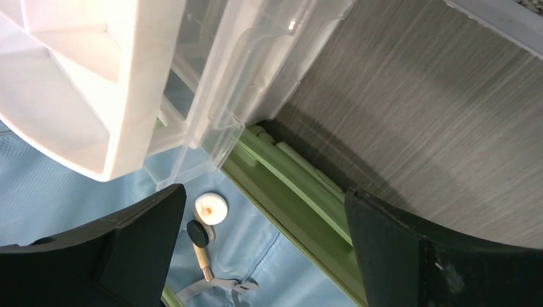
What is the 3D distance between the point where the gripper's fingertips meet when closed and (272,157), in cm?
15.2

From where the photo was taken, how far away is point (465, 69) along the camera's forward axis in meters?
0.236

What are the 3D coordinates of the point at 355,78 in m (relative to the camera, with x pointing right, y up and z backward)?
(0.093, 0.084, -0.295)

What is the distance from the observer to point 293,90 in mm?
343

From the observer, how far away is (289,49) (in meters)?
0.260

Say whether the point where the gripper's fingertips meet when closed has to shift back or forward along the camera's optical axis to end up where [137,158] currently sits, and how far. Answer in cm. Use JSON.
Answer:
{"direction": "forward", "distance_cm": 7.3}

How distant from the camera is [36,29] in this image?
159 mm

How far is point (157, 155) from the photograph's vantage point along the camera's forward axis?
1.245 ft

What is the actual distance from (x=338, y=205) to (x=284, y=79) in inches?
5.96

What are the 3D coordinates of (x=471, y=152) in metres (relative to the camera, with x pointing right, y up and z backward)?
(0.188, 0.004, -0.253)

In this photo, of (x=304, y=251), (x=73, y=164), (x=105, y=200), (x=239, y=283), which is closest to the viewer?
(x=73, y=164)

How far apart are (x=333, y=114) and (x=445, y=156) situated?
0.400 feet

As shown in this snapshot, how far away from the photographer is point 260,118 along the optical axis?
0.351m

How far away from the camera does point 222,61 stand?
0.213 metres

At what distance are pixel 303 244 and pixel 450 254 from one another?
20.1cm

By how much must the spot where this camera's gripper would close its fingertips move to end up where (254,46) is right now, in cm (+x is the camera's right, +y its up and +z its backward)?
(-0.7, 10.0, -5.6)

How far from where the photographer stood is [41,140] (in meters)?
0.214

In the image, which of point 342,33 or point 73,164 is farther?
point 342,33

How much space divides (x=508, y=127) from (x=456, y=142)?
39 millimetres

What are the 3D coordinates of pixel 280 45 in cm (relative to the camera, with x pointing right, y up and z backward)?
(1.2, 10.5, -25.9)

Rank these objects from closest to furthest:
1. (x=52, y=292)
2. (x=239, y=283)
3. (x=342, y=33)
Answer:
(x=52, y=292), (x=342, y=33), (x=239, y=283)

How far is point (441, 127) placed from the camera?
261 mm

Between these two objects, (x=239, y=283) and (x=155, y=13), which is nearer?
(x=155, y=13)

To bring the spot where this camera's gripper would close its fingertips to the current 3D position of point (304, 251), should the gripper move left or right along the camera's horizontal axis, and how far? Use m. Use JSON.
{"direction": "right", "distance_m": 0.036}

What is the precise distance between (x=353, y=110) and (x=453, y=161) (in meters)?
0.110

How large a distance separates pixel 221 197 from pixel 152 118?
325 millimetres

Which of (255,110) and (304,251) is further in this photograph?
(255,110)
